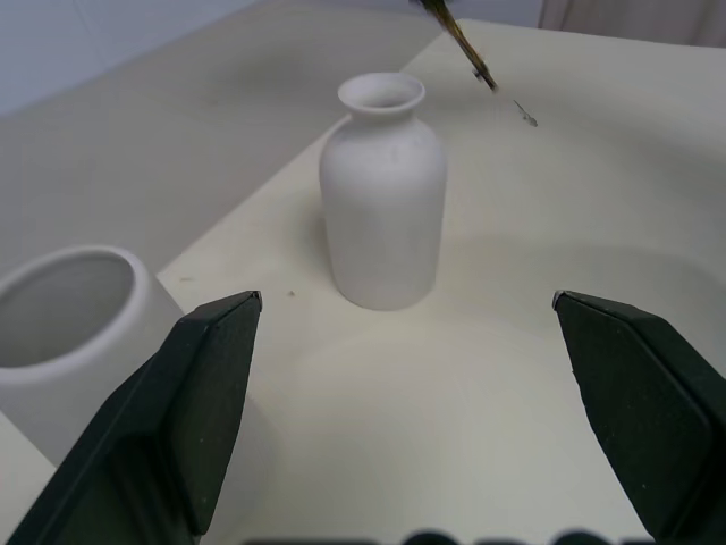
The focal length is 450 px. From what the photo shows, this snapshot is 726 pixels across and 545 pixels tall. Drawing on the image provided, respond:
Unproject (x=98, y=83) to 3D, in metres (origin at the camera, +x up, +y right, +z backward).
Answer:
(0.258, -0.362, -0.597)

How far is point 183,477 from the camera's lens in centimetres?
6.3

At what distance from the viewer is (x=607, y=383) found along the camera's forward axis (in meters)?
0.083

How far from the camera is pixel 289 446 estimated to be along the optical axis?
0.793 ft

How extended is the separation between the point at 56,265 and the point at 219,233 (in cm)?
21.8

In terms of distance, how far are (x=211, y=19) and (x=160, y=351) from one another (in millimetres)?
842

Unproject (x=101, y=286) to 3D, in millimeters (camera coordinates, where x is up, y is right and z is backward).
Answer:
(-5, -92, -155)

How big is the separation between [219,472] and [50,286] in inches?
4.51

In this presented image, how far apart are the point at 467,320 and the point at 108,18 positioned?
2.112ft

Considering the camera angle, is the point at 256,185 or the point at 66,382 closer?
the point at 66,382

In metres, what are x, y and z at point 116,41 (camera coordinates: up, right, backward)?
(0.328, -0.351, -0.622)

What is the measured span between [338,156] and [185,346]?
182 millimetres

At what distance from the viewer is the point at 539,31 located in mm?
637

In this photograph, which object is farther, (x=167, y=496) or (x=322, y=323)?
(x=322, y=323)

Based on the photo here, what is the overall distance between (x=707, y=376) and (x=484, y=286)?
0.250 meters

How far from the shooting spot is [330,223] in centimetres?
26.7

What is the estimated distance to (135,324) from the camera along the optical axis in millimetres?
132

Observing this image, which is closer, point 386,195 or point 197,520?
point 197,520

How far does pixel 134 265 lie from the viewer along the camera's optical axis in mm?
145

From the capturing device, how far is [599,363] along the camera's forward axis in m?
0.085

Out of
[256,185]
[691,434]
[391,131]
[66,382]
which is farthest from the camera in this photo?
[256,185]

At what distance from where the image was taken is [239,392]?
0.288 feet

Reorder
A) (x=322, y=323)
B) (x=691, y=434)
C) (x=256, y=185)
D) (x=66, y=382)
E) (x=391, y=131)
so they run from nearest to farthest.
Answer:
(x=691, y=434) < (x=66, y=382) < (x=391, y=131) < (x=322, y=323) < (x=256, y=185)
